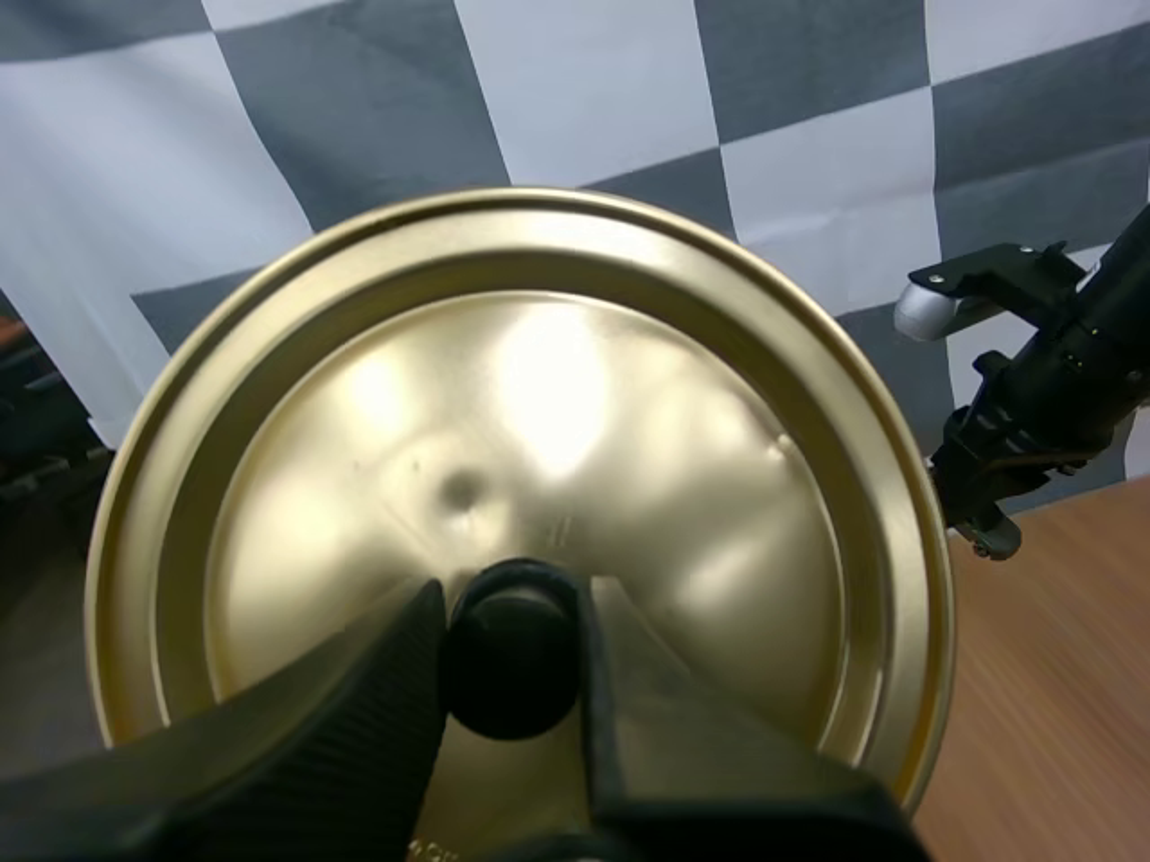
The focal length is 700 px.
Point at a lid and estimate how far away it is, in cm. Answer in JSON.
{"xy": [469, 381], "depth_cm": 15.0}
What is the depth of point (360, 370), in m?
0.15
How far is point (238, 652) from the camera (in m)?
0.15
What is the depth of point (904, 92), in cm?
50.2
